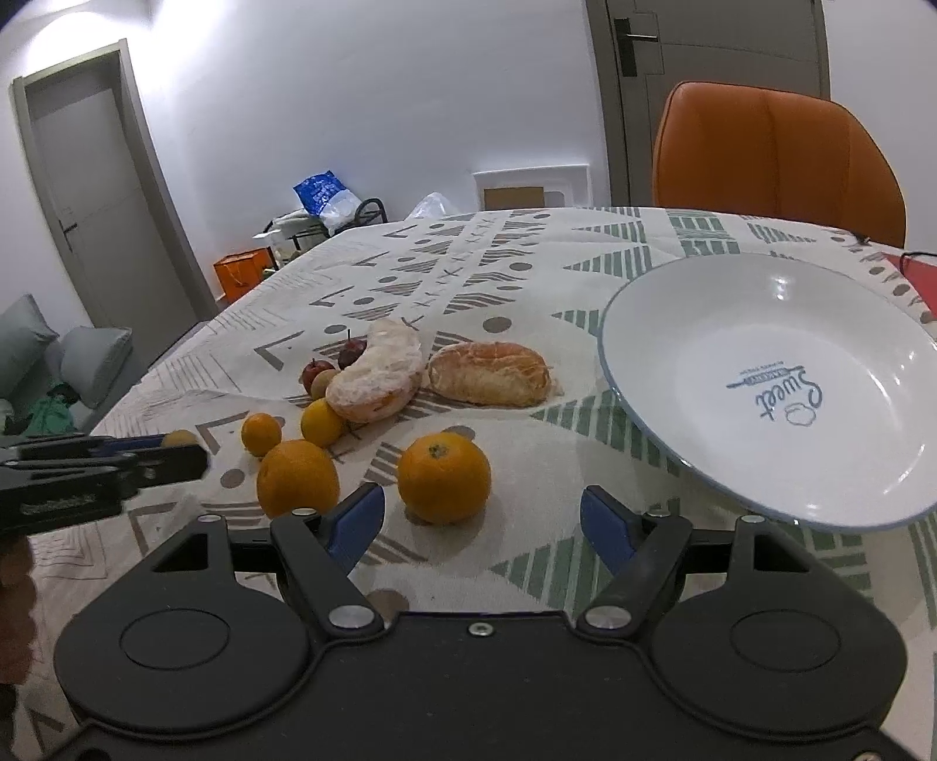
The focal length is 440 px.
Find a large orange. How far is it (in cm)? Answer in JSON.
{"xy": [444, 474], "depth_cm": 16.5}
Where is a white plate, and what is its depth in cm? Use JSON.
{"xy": [789, 384], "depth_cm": 19.3}
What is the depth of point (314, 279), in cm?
44.7
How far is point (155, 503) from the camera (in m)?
0.212
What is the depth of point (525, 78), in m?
1.319
